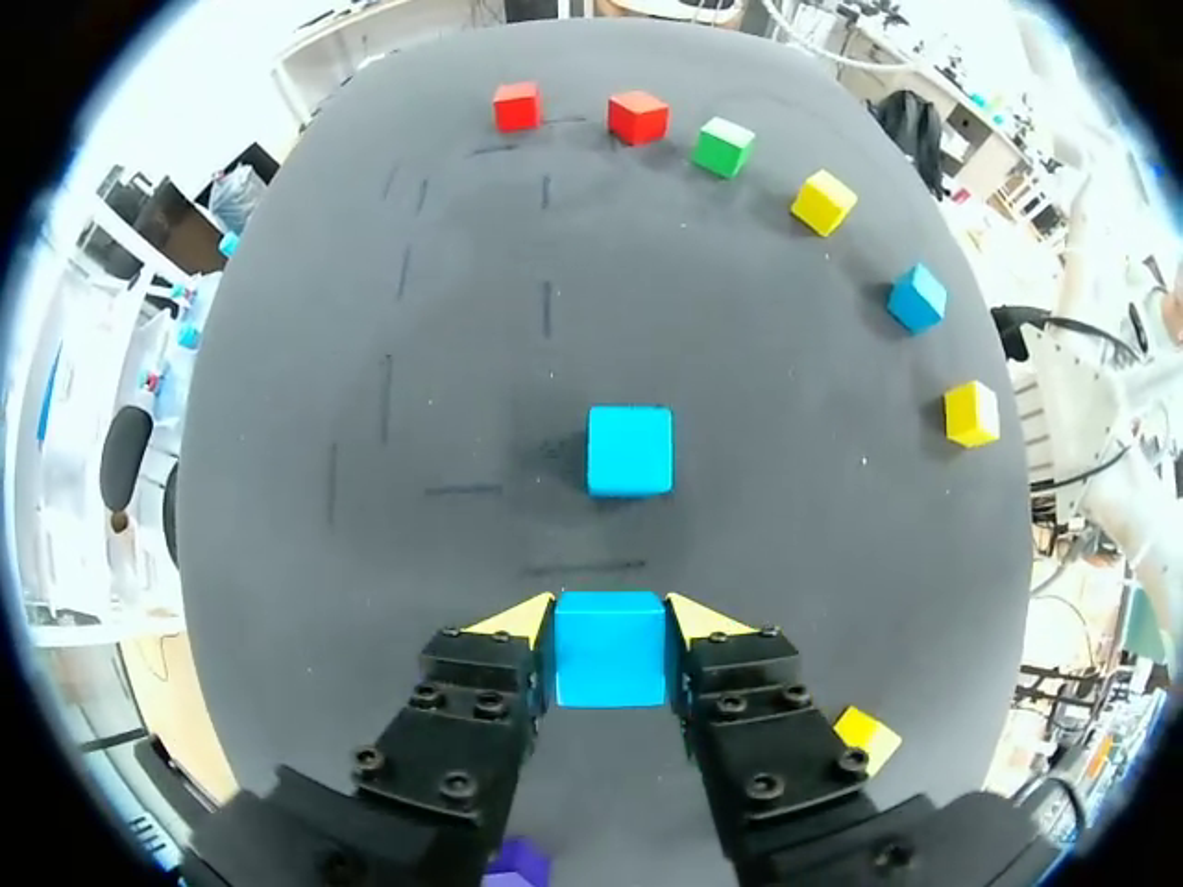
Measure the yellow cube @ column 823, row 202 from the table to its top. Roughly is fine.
3 cm
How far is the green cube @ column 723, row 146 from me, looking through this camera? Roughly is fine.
18 cm
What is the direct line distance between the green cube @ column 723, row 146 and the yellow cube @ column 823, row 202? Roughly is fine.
7 cm
